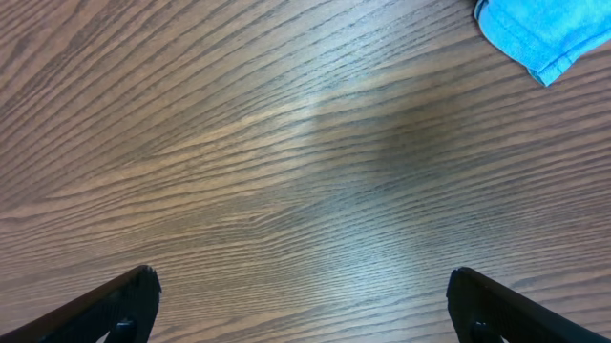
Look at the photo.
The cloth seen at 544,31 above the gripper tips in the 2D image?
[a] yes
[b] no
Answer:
[a] yes
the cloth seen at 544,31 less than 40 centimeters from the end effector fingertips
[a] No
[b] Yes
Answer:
[b] Yes
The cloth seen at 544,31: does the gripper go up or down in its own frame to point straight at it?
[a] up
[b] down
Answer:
[a] up
